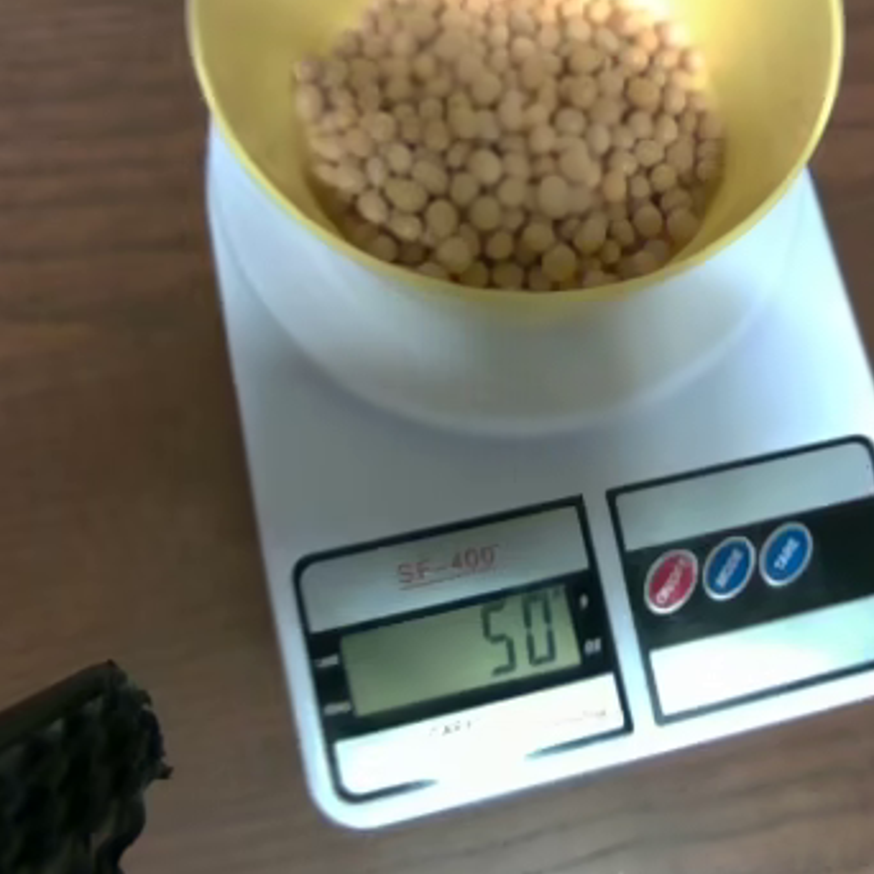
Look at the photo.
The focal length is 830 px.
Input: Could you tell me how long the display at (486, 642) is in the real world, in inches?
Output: Approx. 2.0 inches
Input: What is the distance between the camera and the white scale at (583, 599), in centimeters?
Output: Approx. 19.2 centimeters
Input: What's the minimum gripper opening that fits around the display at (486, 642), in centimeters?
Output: Approx. 1.8 centimeters
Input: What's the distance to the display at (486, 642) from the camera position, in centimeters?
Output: Approx. 18.8 centimeters
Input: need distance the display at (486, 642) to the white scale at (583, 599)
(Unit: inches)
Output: Approx. 1.0 inches
